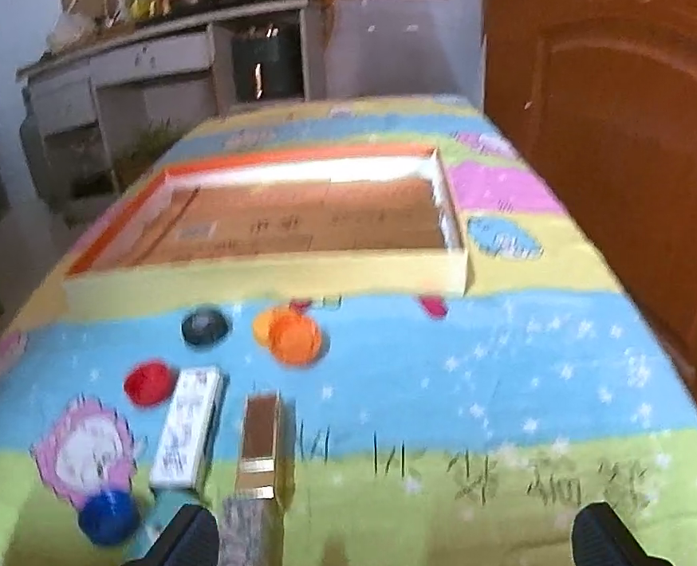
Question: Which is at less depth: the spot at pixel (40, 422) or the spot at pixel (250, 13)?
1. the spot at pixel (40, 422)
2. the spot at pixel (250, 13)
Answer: 1

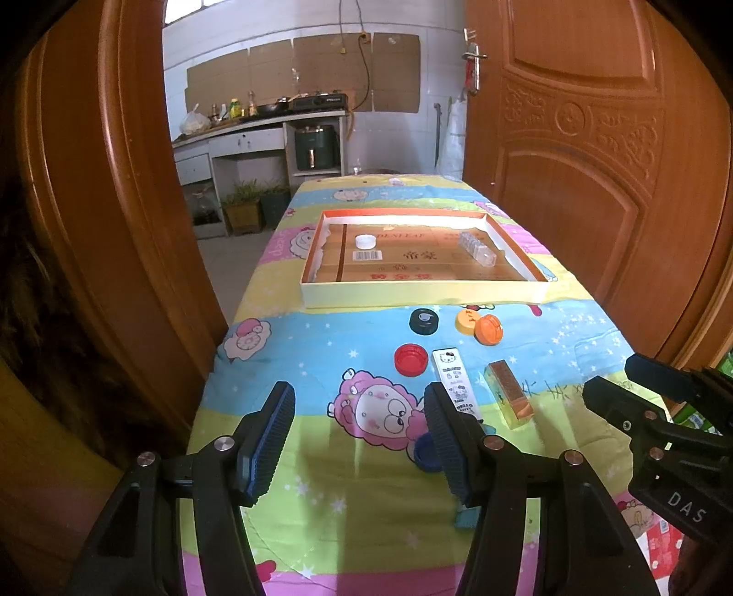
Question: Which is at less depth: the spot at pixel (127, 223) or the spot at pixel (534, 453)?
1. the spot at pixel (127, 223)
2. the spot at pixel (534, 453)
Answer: 1

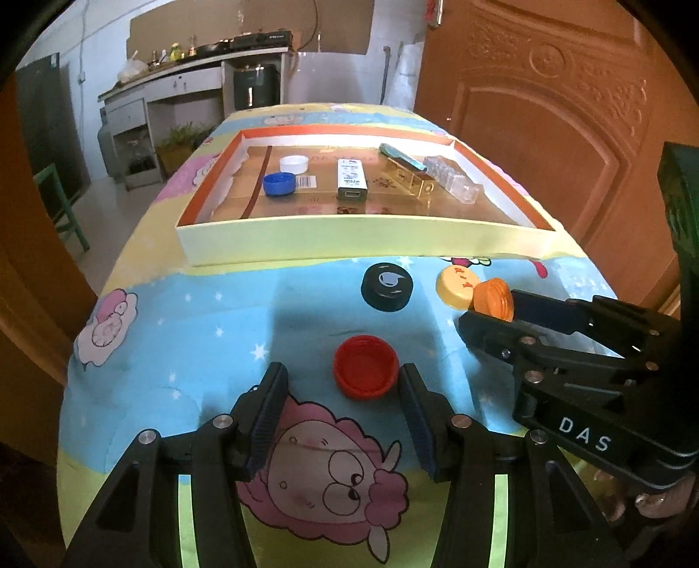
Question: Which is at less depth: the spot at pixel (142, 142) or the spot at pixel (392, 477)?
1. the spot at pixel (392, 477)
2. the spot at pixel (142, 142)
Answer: 1

